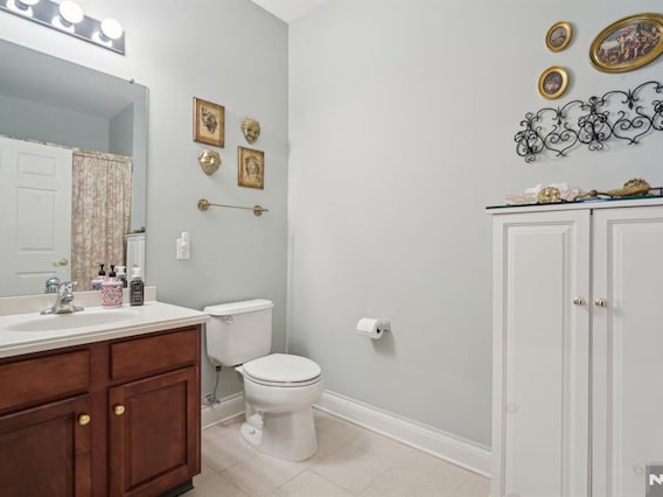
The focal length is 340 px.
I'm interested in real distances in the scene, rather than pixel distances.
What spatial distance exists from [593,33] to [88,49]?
94.0 inches

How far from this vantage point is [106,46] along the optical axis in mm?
1805

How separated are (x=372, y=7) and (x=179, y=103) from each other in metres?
1.37

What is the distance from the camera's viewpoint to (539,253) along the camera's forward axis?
1249mm

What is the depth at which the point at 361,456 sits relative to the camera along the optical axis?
188cm

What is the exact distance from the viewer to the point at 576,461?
116cm

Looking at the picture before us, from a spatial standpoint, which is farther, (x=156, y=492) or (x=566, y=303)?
(x=156, y=492)

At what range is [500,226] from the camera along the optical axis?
1.34 metres

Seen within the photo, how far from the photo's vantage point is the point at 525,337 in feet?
4.18

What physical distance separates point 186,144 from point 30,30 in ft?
2.58

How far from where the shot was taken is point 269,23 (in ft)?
8.41

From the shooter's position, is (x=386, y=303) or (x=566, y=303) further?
(x=386, y=303)

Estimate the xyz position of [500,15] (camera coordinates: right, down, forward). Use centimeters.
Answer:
(86, -118, 166)

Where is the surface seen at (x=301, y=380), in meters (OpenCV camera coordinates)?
(-0.15, 0.70, 1.79)

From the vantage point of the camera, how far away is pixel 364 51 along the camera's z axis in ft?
7.31

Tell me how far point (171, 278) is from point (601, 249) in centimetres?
212

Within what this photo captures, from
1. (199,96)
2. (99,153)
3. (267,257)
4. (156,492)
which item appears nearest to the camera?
(156,492)

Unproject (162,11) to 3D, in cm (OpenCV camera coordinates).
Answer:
(-98, -138, 200)

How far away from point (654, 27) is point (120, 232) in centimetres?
260

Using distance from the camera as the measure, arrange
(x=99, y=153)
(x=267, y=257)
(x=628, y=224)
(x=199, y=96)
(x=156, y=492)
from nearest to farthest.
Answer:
(x=628, y=224) → (x=156, y=492) → (x=99, y=153) → (x=199, y=96) → (x=267, y=257)

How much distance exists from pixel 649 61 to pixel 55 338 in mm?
2422

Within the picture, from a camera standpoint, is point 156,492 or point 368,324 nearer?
point 156,492

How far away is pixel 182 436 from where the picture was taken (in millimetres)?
1526
